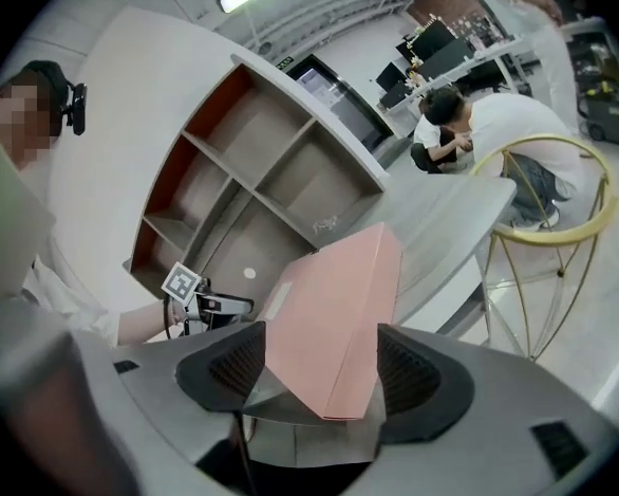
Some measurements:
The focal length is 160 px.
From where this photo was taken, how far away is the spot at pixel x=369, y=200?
46.6 centimeters
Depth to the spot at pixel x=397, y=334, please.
6.8 centimeters
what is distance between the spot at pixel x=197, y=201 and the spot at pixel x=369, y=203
60.2 centimeters
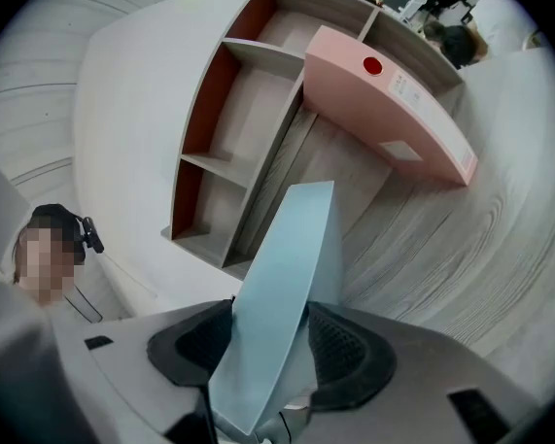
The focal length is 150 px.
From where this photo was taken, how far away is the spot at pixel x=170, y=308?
106.5 centimeters
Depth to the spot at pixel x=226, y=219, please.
54.1 centimeters
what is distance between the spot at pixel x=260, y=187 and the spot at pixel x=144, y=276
129.0 centimeters
